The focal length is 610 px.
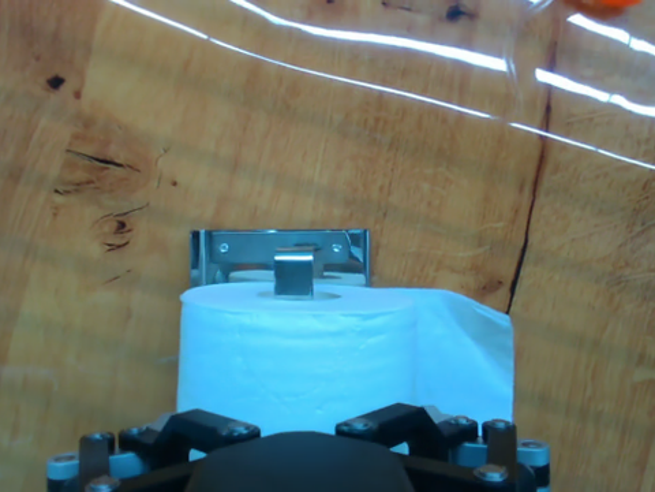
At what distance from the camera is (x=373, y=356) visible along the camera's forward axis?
25.1cm

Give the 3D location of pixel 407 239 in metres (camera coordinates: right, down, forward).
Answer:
(0.047, -0.004, 0.362)

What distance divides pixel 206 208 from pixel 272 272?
54 millimetres

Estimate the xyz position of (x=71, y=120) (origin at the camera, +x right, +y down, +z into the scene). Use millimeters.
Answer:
(-147, -72, 350)

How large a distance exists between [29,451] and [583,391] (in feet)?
1.06

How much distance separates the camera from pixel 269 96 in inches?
14.01

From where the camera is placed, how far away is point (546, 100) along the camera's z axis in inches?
14.36

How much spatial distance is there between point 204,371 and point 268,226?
0.405 ft

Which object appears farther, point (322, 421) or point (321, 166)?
point (321, 166)

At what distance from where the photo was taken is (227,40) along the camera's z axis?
0.35 meters

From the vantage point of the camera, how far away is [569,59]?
0.36 meters

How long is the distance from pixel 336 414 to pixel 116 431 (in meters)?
0.17

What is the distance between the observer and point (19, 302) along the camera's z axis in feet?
1.15

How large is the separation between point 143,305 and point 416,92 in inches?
7.92

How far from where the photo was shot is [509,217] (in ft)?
1.20

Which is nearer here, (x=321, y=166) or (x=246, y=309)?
(x=246, y=309)

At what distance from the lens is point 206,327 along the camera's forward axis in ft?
0.83

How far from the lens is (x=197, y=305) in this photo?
25.9 cm

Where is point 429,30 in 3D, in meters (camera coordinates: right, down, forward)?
(0.059, -0.125, 0.360)

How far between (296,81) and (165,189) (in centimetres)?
9.8
